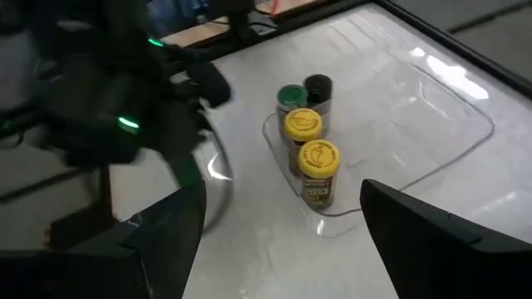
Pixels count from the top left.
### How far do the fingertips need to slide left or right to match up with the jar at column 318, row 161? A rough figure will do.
right by 2 in

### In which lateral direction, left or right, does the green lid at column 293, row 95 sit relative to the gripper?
right

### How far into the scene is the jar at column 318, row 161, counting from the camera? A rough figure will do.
12 in

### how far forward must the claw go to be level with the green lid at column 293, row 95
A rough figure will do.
12 in

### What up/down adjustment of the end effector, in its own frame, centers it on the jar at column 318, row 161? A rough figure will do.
down by 3 in

